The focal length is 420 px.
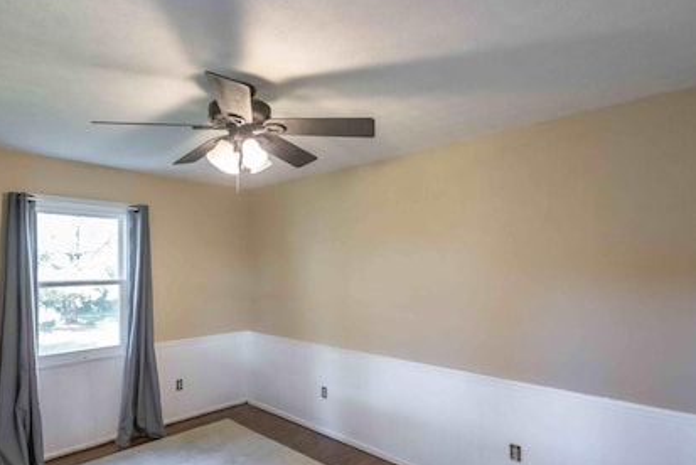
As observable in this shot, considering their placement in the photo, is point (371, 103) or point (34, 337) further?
point (34, 337)

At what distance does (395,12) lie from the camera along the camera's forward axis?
1.60m

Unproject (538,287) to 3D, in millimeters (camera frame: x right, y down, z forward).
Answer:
(1163, 360, 2836)

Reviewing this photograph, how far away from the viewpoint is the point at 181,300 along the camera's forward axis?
4.13 m

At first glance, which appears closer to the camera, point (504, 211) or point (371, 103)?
point (371, 103)

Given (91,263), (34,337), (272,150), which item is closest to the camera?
(272,150)

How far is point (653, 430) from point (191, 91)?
2.99m

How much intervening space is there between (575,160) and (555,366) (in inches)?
48.9

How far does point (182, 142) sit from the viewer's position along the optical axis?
2.93m

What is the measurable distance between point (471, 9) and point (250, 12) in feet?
2.54

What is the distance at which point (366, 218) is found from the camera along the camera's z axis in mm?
3720

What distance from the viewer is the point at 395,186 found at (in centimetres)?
355

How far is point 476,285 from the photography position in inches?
121

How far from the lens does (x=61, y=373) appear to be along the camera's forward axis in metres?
3.18

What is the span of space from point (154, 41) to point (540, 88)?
187 centimetres

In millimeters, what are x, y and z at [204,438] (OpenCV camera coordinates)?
(-1301, 1865, 3518)

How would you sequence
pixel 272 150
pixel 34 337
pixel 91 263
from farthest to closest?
pixel 91 263
pixel 34 337
pixel 272 150

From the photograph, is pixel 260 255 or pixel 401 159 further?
pixel 260 255

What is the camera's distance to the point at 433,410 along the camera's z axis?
10.5ft

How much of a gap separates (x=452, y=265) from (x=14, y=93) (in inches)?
114

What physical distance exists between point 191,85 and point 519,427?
284cm

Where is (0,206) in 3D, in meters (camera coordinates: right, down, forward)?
(-2.68, -0.20, 2.91)

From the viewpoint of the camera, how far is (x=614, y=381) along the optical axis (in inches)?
100
